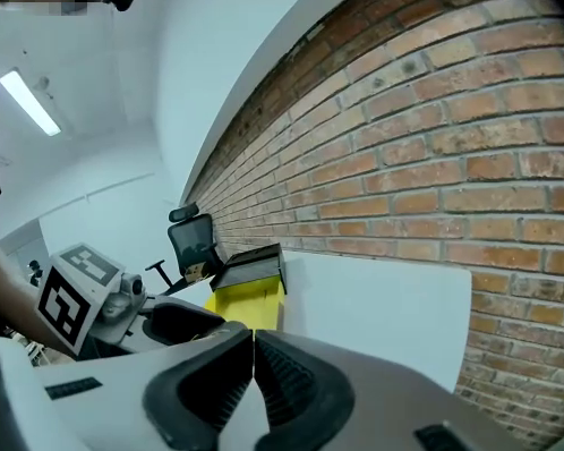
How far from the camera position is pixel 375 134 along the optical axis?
0.383 m

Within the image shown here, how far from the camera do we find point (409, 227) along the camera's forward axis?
38.3cm

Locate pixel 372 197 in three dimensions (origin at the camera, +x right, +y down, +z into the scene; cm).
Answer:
(24.2, -7.6, 44.3)

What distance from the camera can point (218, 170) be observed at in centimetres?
115.6

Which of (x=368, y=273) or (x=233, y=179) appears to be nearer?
(x=368, y=273)

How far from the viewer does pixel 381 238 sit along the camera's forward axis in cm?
45.1

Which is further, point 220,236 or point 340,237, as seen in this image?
point 220,236

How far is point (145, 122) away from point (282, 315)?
141.90 inches

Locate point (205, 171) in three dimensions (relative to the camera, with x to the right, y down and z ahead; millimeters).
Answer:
(-649, -478, 1365)

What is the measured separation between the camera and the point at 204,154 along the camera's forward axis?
1.022 m

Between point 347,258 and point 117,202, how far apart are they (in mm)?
3161

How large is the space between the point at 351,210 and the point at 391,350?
0.384 meters

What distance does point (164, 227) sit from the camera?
7.901 feet

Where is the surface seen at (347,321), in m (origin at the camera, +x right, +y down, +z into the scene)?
(0.121, 0.169, 0.276)

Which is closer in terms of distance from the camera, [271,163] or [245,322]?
[245,322]

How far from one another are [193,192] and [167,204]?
92.4 centimetres

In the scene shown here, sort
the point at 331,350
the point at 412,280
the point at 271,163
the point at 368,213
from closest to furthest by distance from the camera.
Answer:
1. the point at 331,350
2. the point at 412,280
3. the point at 368,213
4. the point at 271,163

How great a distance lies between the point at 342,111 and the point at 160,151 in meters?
3.091

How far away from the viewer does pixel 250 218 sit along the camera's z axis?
1004 mm

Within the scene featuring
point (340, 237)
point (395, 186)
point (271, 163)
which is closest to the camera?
point (395, 186)

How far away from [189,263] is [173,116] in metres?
1.383

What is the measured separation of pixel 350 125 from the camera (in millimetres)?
422

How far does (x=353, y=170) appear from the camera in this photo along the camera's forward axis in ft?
1.510
